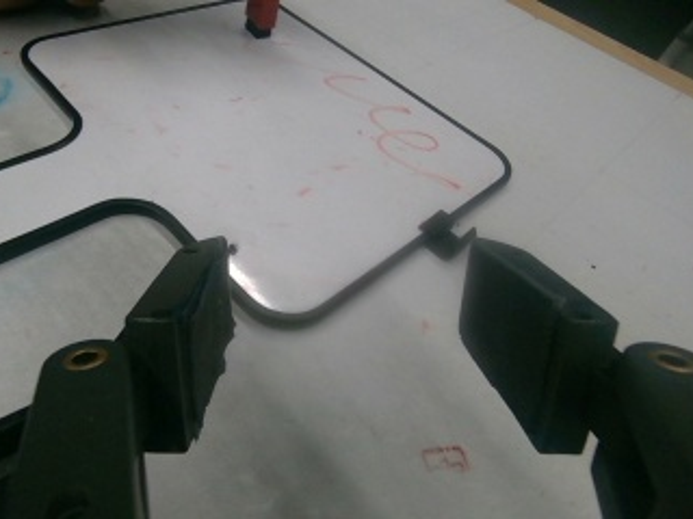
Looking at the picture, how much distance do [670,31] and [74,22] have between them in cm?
162.5

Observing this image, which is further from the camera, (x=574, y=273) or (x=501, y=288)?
(x=574, y=273)

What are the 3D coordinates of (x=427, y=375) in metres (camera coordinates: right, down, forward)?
(0.027, 0.039, 0.159)

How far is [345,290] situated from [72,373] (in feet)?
0.37

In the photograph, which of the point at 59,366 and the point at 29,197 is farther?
the point at 29,197

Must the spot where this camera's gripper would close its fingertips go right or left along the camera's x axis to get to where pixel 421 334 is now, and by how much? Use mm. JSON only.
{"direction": "right", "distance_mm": 26}

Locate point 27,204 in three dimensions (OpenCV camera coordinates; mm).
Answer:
(-114, -20, 159)

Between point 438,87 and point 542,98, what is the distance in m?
0.07

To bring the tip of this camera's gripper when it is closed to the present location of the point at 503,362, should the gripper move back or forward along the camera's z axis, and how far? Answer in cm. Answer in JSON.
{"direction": "back", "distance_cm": 2.1}

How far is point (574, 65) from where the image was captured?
0.35m

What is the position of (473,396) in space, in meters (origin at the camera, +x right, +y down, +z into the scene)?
(0.041, 0.045, 0.159)

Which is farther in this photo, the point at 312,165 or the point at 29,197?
the point at 312,165

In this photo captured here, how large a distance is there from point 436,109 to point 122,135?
16.1 cm

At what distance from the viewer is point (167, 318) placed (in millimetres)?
69

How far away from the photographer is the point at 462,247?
200 mm

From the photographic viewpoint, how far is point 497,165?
0.24 metres

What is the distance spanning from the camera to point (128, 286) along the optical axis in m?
0.15

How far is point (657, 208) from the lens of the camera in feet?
0.83

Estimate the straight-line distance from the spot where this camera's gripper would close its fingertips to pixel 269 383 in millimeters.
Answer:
50

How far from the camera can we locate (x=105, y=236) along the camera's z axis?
0.16 metres

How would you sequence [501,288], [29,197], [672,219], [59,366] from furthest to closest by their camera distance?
[672,219], [29,197], [501,288], [59,366]

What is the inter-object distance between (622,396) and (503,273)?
0.096 feet

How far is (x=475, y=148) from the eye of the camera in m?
0.24

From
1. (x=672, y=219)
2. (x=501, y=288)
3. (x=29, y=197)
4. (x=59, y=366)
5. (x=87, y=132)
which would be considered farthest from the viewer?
(x=672, y=219)

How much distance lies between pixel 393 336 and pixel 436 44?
236 millimetres

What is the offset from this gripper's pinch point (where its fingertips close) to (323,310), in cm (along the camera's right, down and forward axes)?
(-0.8, 1.1, 5.1)

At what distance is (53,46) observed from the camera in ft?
0.73
